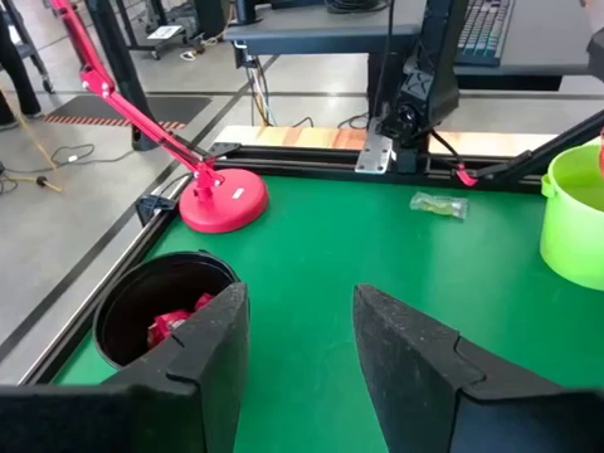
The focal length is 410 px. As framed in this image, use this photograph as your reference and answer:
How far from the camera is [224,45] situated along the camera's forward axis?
4215 millimetres

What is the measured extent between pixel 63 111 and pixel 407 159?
12.215 feet

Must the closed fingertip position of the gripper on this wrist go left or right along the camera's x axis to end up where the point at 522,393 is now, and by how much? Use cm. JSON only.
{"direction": "right", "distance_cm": 2.9}

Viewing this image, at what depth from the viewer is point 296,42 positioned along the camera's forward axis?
38.08 inches

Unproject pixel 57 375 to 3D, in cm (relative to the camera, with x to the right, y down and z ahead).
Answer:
(-29.8, 18.2, 46.6)

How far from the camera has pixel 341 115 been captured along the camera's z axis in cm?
276.9

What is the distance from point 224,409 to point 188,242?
57.9 cm

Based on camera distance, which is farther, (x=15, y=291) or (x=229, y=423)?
(x=15, y=291)

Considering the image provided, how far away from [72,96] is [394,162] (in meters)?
3.975

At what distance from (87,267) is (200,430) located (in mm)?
2102

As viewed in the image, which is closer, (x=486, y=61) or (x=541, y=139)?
(x=541, y=139)

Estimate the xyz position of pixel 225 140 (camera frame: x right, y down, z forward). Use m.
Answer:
(-0.162, -0.181, 0.850)

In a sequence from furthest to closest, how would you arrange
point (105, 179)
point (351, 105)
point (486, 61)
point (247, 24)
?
point (351, 105) > point (105, 179) > point (247, 24) > point (486, 61)

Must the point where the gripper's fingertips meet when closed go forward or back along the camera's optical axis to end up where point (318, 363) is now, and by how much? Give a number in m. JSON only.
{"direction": "forward", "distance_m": 0.342}

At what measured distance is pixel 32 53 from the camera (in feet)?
11.958

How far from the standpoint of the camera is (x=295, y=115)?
2.849 m

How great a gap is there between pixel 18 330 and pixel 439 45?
189.5 cm

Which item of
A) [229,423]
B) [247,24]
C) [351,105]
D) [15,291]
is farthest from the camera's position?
[351,105]

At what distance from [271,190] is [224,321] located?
0.636m

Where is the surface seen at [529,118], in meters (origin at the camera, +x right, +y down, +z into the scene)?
(1.351, -0.644, 2.564)

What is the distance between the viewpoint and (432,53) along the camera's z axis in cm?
53.7

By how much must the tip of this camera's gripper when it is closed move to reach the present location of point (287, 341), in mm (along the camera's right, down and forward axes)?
(-18, 114, 366)

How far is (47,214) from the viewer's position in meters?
2.282

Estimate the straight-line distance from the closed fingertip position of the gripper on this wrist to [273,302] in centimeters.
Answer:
42.0

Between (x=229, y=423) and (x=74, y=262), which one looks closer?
(x=229, y=423)

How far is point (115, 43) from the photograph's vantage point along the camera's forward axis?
7.409 ft

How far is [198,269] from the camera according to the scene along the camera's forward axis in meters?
0.446
